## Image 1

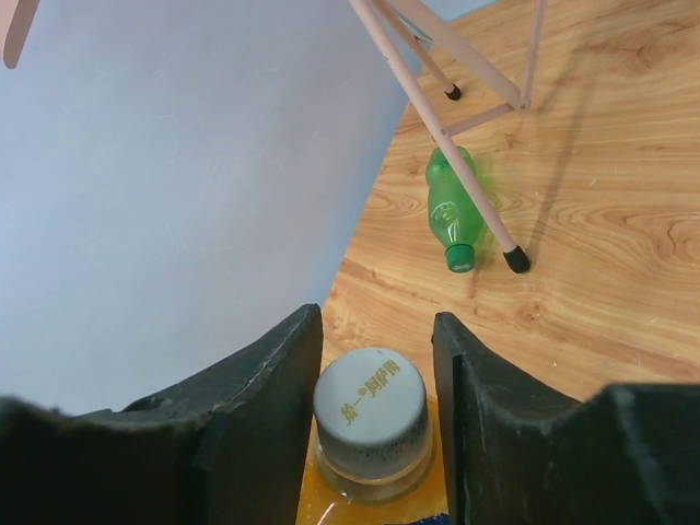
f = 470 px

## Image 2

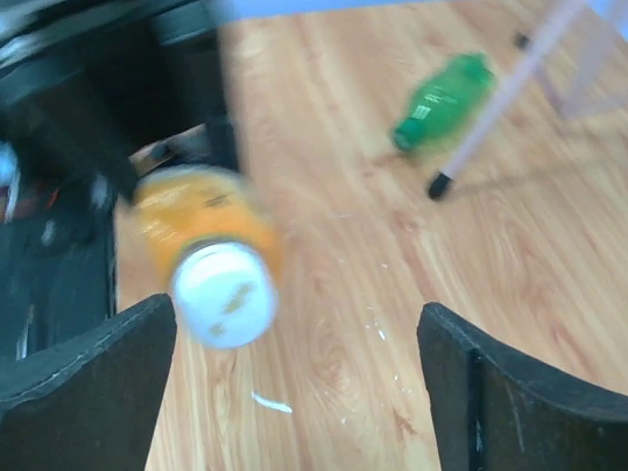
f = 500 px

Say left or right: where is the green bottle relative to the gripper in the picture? Right
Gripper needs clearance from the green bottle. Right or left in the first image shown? Left
